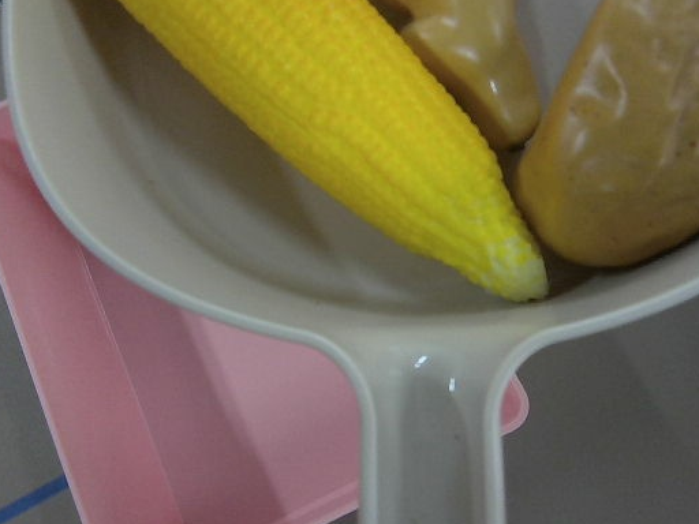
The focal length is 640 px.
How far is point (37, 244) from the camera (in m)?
0.46
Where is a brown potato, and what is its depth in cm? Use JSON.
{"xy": [665, 103], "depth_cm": 13.0}
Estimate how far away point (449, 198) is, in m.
0.15
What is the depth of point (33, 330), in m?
0.41
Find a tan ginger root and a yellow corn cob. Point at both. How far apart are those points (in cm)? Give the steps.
Tan ginger root: pixel (467, 26), depth ≈ 16.1 cm
Yellow corn cob: pixel (325, 103), depth ≈ 15.1 cm
Gap in the image plane ≈ 4.2 cm
Depth gap = 16.1 - 15.1 = 1.0 cm
Distance = sqrt(gap in the image plane^2 + depth gap^2) = sqrt(4.2^2 + 1.0^2) = 4.3 cm
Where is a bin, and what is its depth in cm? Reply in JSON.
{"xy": [66, 362], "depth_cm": 42.2}
